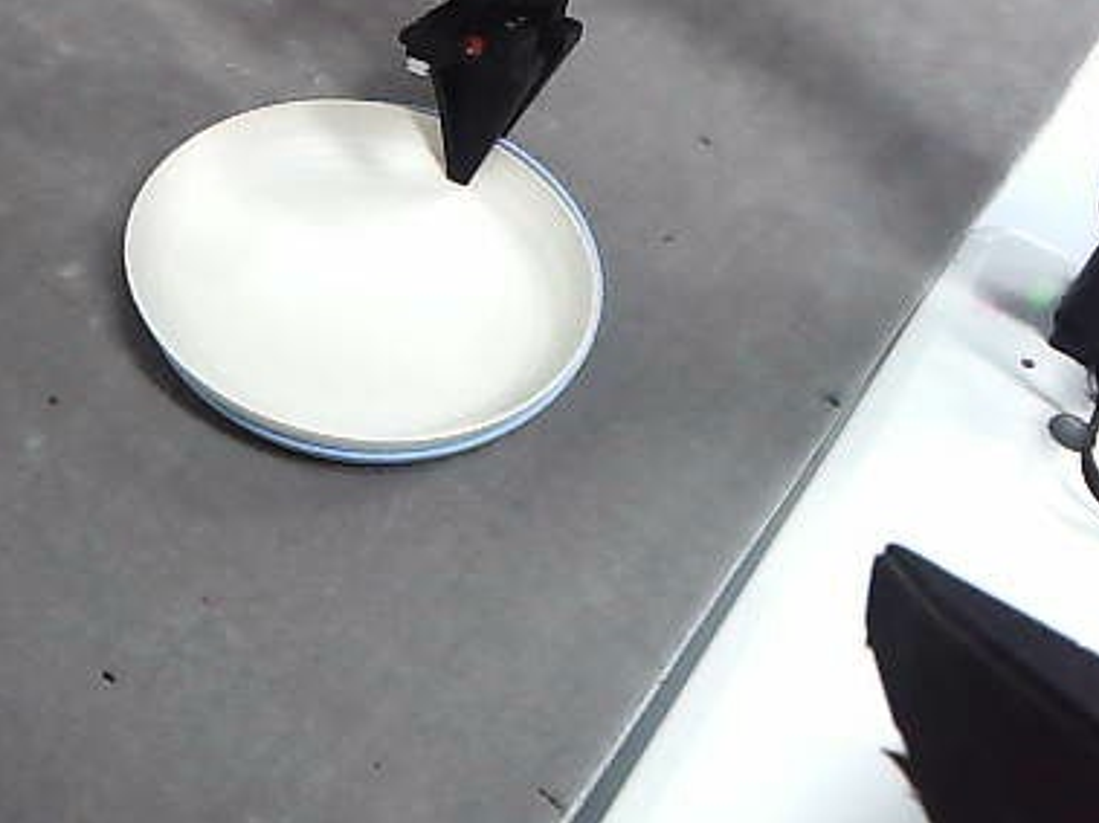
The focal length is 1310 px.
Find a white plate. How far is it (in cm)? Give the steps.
Location: (361, 308)
Edge pixels: (128, 222), (592, 338)
Span in pixels = √((592 - 128)² + (338 - 222)²) = 478 px
Actual span ≈ 20.6 cm
Distance = focal length · actual span / span in pixels = 1310 · 20.6 / 478 = 56.5 cm
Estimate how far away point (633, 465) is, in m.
0.544
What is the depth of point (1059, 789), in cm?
9.1
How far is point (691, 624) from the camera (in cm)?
49.9
